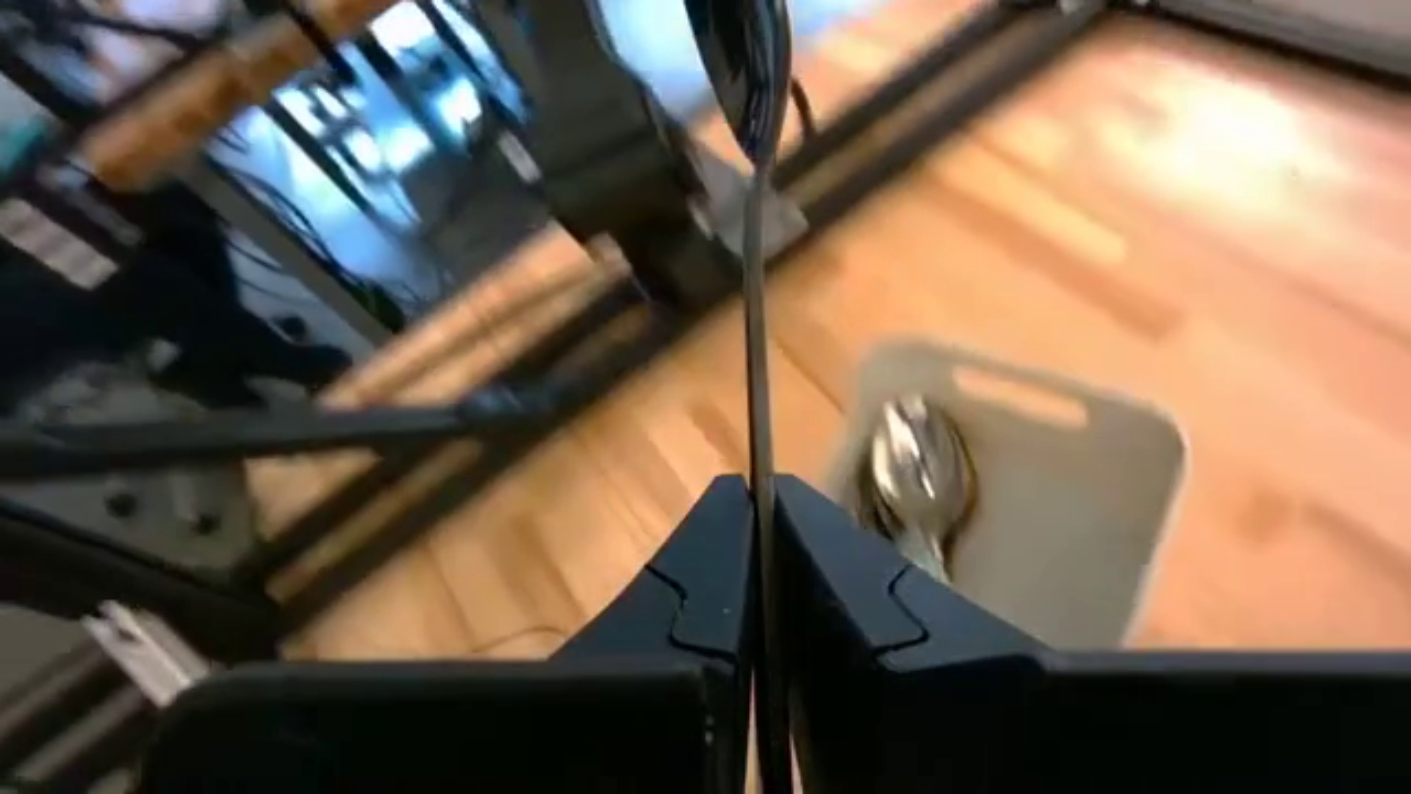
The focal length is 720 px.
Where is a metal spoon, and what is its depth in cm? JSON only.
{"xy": [916, 468], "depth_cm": 33.9}
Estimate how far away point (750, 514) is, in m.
0.090
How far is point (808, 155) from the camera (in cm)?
51.6
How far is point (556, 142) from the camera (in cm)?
37.6
